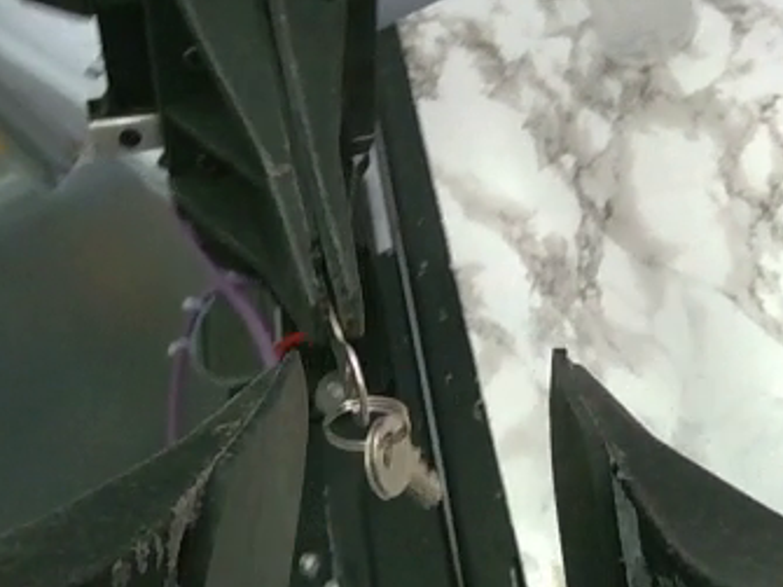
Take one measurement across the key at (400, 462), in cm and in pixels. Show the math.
Real size ≈ 1.3 cm
Opposite edges: (370, 479), (419, 453)
Size in the image = sqrt((419 - 370)^2 + (479 - 453)^2) = 55 px
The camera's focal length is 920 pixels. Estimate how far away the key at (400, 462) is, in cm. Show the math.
Distance = focal length * real size / size in the image = 920 * 1.3 / 55 = 21.7 cm
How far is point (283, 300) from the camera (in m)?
0.215
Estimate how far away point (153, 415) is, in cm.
59.6
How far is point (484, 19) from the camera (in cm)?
70.9
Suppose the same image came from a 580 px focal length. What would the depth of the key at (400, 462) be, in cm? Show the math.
Distance = focal length * real size / size in the image = 580 * 1.3 / 55 = 13.7 cm
